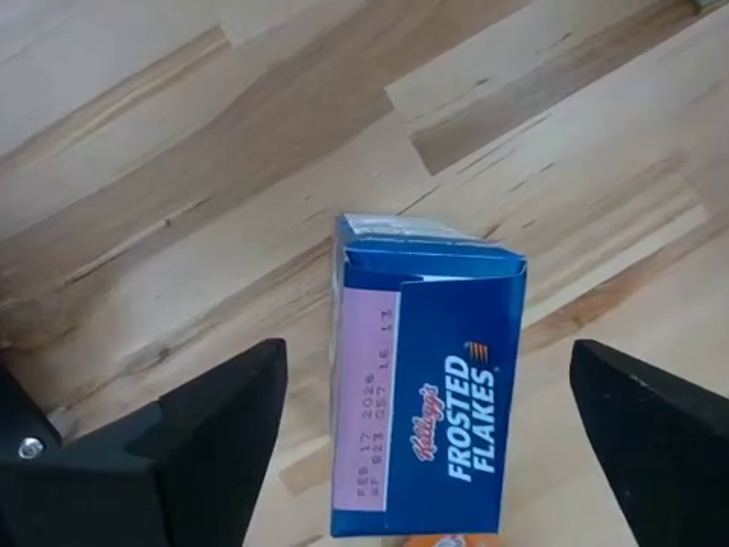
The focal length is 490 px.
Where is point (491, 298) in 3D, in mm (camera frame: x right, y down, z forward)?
(24, 5, 91)

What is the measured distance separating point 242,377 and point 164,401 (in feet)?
0.043

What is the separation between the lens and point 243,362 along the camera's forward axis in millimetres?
93

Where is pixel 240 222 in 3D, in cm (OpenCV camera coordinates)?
(-5.5, -2.3, 22.2)

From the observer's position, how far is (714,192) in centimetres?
23.3

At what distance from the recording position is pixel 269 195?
0.725ft

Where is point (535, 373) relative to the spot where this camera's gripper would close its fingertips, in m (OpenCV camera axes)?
(0.071, 0.031, 0.138)

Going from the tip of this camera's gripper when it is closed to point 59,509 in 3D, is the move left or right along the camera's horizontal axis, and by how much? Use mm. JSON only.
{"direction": "left", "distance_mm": 44}

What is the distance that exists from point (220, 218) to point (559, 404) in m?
0.192

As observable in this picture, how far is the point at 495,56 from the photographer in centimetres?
21.5

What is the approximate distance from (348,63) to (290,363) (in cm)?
13.9

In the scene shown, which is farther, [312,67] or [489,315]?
[312,67]

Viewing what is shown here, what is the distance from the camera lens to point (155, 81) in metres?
0.209

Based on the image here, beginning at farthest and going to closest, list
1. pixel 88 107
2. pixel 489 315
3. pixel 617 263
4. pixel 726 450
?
pixel 617 263 > pixel 88 107 > pixel 489 315 > pixel 726 450

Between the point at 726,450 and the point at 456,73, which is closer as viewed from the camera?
the point at 726,450

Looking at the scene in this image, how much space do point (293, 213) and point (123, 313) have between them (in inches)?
3.53

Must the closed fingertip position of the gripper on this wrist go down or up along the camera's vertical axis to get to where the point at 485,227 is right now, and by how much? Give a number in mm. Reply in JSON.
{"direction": "up", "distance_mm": 42}

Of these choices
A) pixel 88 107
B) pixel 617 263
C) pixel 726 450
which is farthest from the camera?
pixel 617 263

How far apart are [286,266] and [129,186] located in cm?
7.5

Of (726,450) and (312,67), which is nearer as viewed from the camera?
(726,450)

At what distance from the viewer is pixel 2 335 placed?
0.226 m

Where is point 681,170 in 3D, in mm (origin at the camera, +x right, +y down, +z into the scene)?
(154, -50, 230)

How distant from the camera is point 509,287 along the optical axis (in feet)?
0.299

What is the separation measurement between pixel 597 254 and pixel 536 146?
62 mm

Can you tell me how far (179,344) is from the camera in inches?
9.13

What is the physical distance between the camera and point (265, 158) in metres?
0.218

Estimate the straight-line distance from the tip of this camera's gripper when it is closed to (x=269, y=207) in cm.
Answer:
13.7
